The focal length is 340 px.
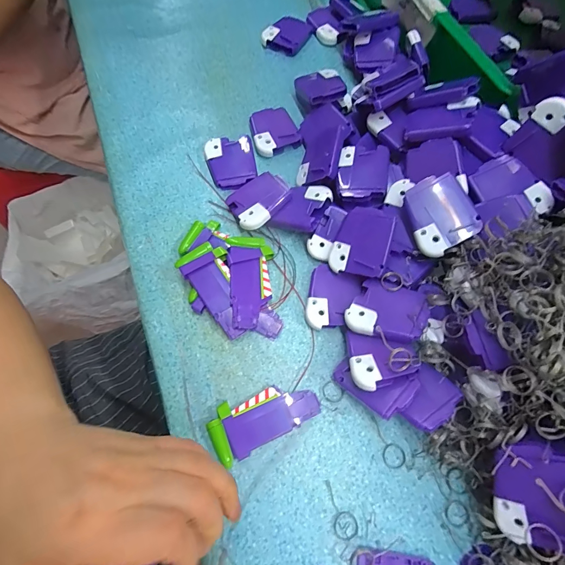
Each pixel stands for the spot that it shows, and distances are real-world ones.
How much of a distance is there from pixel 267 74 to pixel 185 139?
0.460ft

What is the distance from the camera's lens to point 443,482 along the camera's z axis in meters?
0.274

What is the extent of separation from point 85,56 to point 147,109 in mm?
140

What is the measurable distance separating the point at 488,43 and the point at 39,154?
2.465 feet

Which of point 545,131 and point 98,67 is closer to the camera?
point 545,131

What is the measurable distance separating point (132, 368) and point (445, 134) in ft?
1.275

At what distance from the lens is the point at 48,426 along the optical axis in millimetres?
200

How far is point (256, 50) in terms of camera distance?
44.3cm

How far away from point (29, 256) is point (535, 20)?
0.959 metres

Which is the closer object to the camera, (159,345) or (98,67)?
(159,345)

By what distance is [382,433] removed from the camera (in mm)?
286

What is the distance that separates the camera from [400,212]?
1.020ft

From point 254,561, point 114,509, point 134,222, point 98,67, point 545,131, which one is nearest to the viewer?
point 114,509

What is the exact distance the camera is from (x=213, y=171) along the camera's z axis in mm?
368

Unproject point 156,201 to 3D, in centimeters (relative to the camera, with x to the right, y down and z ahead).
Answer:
(-13.3, -8.6, 36.2)

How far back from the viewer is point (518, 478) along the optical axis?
22.8 cm

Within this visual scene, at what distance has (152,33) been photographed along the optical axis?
0.455 m

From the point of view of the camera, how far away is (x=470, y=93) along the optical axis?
31.5cm

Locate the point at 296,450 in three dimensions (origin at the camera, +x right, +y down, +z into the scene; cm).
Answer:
(1.1, 13.7, 28.0)

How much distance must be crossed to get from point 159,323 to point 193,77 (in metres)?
0.312

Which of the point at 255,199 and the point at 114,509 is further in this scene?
the point at 255,199

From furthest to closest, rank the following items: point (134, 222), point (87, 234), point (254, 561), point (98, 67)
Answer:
point (87, 234), point (98, 67), point (134, 222), point (254, 561)

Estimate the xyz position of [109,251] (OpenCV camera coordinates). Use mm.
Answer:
(-361, -64, 713)
